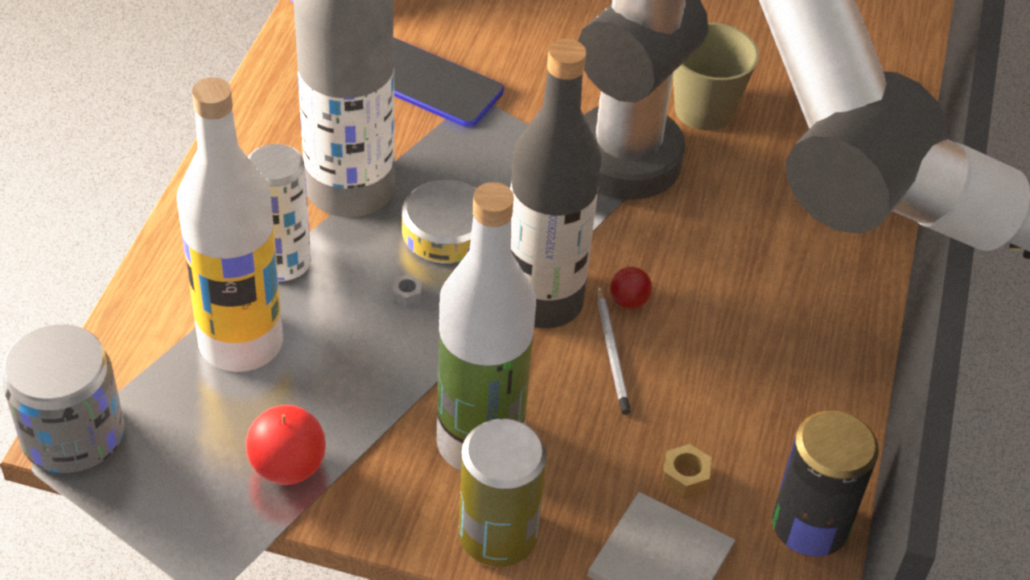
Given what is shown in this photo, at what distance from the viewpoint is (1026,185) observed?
1.269m

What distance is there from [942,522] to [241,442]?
1103 millimetres

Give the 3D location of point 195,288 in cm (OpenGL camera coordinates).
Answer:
(-27.4, 0.1, -140.5)

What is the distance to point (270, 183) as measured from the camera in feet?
4.733

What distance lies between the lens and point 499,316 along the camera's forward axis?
1.266 meters

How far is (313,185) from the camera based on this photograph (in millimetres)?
1589

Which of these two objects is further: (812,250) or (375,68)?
(812,250)

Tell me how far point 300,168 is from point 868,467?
0.554 metres

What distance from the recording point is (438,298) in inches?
60.55

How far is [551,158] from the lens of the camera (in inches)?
53.97

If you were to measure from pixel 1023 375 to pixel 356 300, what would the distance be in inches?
46.77

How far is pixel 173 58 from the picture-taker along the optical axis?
2.687m

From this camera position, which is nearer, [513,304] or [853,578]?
[513,304]

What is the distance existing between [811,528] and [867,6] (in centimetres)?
75.3

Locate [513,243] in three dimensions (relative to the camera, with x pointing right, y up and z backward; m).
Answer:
(-0.001, 0.041, -1.462)

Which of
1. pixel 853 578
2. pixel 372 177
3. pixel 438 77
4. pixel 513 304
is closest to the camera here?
pixel 513 304

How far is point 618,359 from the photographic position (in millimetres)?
1494
